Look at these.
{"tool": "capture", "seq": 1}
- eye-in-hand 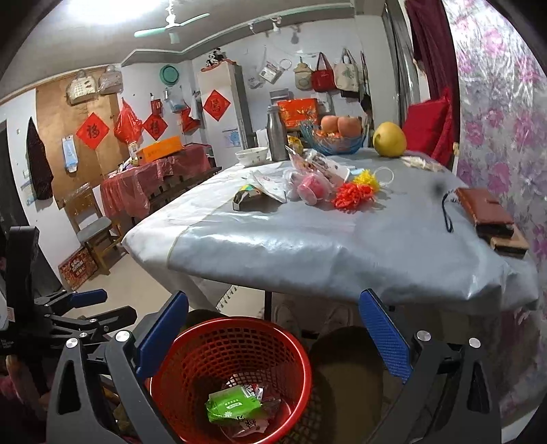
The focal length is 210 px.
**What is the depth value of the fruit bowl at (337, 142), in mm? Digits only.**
673

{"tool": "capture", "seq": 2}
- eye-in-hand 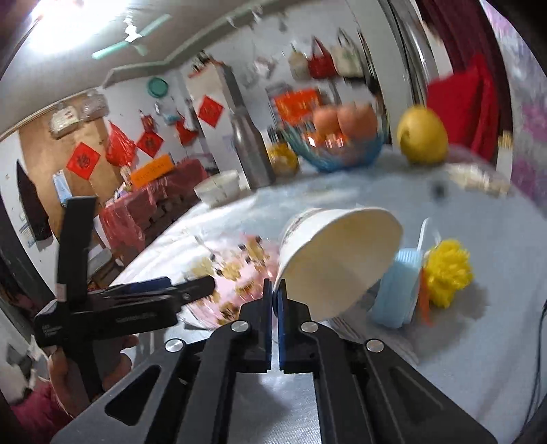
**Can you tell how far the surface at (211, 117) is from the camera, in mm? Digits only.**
2341

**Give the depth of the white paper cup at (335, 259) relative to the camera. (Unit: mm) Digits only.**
154

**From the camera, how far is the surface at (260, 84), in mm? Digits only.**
2171

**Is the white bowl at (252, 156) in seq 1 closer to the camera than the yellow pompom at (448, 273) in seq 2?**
no

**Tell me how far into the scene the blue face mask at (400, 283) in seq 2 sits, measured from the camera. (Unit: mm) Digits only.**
130

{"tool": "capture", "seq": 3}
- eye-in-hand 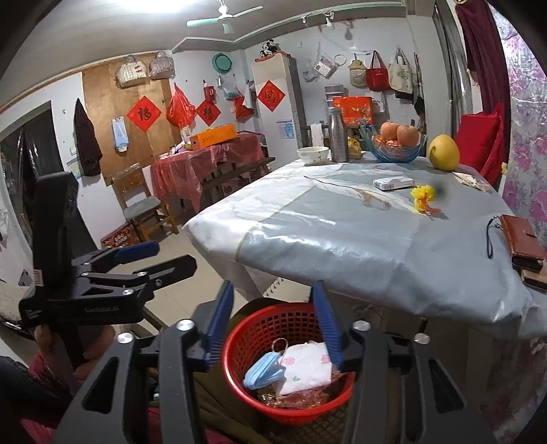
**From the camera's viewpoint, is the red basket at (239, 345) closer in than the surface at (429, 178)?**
yes

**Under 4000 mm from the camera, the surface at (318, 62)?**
yes

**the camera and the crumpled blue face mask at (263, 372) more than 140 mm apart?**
yes

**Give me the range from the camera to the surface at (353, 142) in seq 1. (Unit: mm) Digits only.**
657

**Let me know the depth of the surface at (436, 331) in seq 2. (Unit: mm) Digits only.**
114

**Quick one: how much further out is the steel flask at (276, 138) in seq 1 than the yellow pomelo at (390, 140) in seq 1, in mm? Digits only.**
131

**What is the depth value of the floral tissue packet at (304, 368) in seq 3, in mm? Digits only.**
257

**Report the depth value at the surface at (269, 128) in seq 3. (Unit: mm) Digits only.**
2846

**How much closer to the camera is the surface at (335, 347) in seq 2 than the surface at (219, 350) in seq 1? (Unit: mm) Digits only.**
216

